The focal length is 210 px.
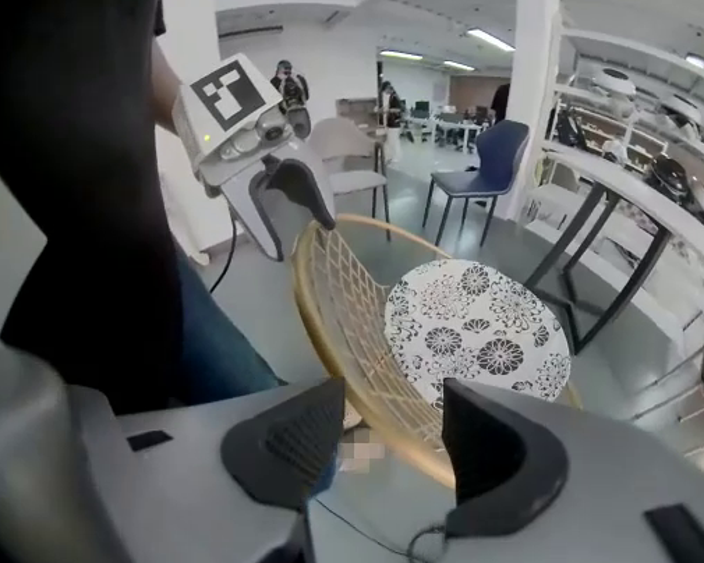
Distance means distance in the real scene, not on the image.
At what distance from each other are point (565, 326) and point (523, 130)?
1.085m

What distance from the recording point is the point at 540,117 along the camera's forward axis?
81.7 cm

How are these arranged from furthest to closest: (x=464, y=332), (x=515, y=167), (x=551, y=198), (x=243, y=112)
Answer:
(x=551, y=198), (x=515, y=167), (x=464, y=332), (x=243, y=112)

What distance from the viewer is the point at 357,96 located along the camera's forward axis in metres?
3.057

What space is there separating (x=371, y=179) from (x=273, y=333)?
101.2 centimetres

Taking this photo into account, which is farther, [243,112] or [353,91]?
[353,91]

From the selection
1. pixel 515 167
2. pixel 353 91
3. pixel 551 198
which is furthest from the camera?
pixel 353 91

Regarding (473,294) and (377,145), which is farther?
(377,145)

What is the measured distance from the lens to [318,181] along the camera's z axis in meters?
0.205

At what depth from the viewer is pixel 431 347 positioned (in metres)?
0.385

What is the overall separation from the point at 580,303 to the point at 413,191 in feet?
5.640

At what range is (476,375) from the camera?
1.088ft

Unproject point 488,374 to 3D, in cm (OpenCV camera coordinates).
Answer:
(25.1, 18.0, 32.7)

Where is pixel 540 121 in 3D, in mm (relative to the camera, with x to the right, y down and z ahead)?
(1201, -1082, 835)

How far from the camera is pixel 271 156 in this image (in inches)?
7.49

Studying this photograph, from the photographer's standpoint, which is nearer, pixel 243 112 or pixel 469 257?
pixel 243 112

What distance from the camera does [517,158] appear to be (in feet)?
2.576

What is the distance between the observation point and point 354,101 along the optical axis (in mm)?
3066

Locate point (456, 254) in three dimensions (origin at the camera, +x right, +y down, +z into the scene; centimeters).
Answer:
(65.8, -17.3, 121.7)

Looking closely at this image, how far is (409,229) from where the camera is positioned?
147.1 cm

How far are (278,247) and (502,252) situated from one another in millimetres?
1446

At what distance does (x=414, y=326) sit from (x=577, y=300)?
116.6cm

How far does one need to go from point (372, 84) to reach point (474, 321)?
14.683 feet
